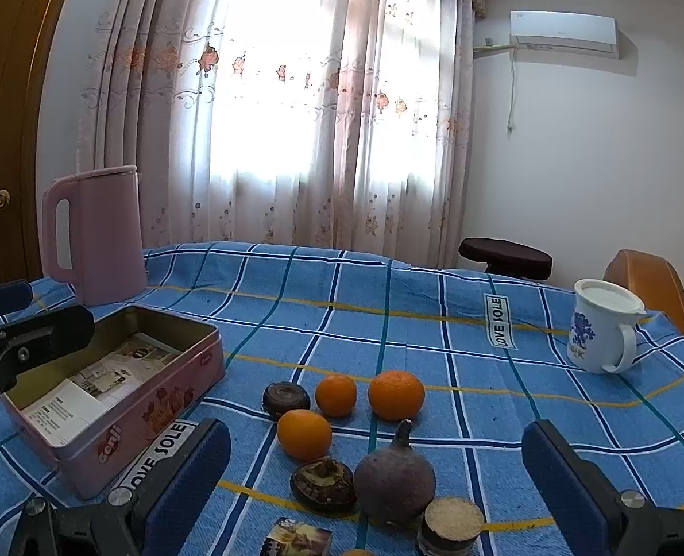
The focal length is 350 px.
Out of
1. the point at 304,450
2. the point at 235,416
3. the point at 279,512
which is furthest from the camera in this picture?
the point at 235,416

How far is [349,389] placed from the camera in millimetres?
272

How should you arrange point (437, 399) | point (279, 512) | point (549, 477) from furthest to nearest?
1. point (437, 399)
2. point (279, 512)
3. point (549, 477)

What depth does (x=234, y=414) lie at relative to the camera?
26.7cm

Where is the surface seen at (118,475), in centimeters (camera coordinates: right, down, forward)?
(-16.6, 13.3, 18.6)

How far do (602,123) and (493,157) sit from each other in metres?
0.900

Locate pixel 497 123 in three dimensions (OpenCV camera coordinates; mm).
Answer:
(1131, -1205, 2296)

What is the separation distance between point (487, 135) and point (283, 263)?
95.52 inches

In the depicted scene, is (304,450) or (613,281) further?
(613,281)

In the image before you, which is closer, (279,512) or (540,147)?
(279,512)

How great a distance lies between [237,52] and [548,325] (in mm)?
1337

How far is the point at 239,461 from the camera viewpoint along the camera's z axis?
8.55 inches

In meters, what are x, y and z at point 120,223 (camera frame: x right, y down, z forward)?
(-0.353, -0.097, 0.477)

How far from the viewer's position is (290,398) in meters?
0.263

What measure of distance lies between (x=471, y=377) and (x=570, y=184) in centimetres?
234.9

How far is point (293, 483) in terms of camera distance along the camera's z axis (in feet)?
0.617

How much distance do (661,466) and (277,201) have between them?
4.798ft

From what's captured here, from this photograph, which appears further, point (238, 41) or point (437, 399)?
point (238, 41)

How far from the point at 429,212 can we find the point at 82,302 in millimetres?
2069

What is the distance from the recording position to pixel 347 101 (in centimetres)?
150.7

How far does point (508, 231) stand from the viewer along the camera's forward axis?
2394 mm

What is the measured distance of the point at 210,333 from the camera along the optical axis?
1.061 feet

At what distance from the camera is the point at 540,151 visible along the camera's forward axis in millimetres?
2128
